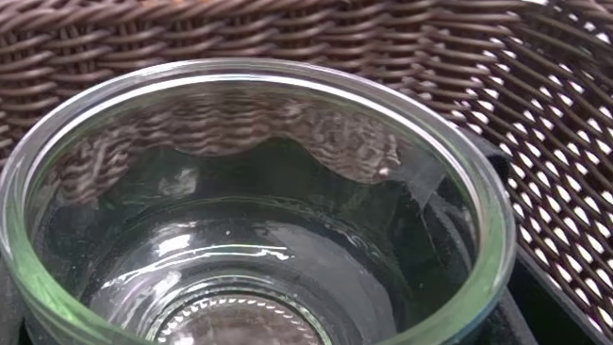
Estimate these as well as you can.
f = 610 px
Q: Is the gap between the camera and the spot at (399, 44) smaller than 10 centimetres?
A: no
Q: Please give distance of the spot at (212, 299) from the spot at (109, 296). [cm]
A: 2.3 centimetres
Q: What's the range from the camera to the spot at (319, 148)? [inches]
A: 5.1 inches
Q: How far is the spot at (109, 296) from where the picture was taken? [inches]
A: 4.8 inches
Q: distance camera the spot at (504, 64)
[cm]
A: 26.2 centimetres
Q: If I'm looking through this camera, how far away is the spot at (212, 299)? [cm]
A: 13.2 centimetres
